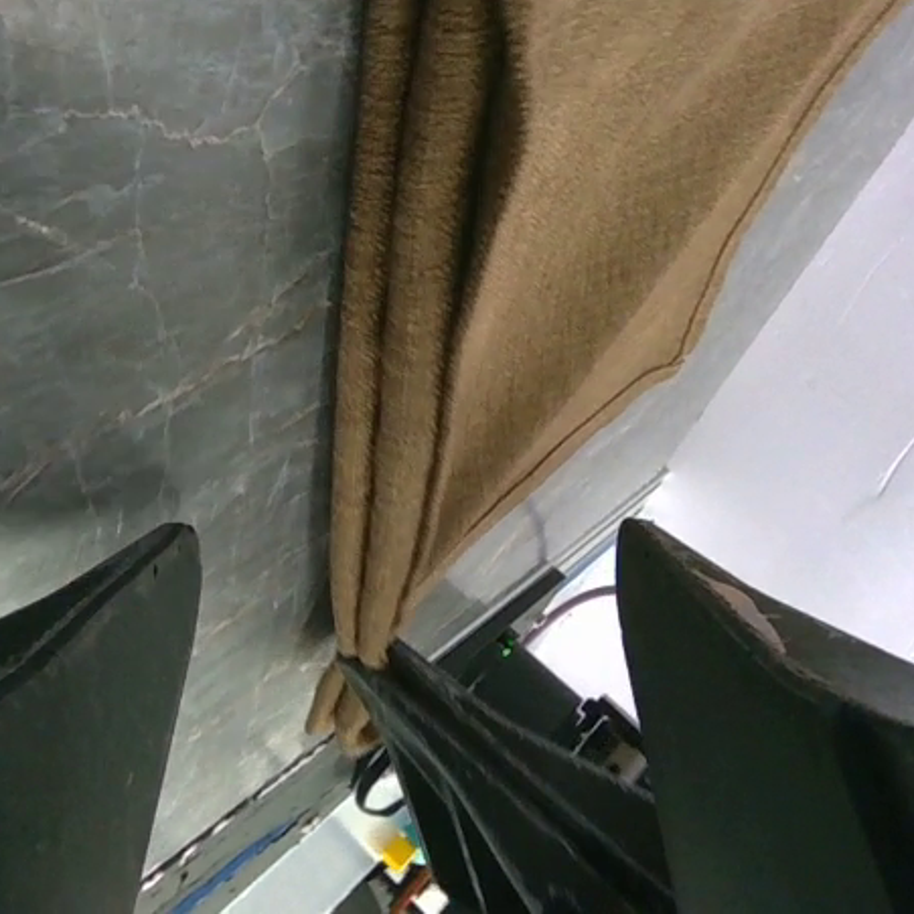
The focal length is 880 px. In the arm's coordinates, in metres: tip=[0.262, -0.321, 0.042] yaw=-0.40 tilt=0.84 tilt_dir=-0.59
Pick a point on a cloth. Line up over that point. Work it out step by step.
Cloth: at (598, 78)
Going straight down, the gripper lands at: (264, 426)
Gap right in the picture ≈ 0.071 m
Gap up in the picture ≈ 0.042 m
Picture right, in the arm's axes = (cos(yaw), sin(yaw)) = (cos(-0.40), sin(-0.40)) = (0.921, -0.389)
Picture up, in the arm's axes = (-sin(yaw), cos(yaw)) = (0.389, 0.921)
Move = gap right × picture right + gap up × picture up = 0.071 × (0.921, -0.389) + 0.042 × (0.389, 0.921) = (0.082, 0.011) m
New position = tip + move = (0.262, -0.321) + (0.082, 0.011) = (0.344, -0.310) m
Distance to move = √(0.082² + 0.011²) = 0.083 m
Lined up to begin with (within 0.02 m)? 0.083 ≥ 0.02, so no
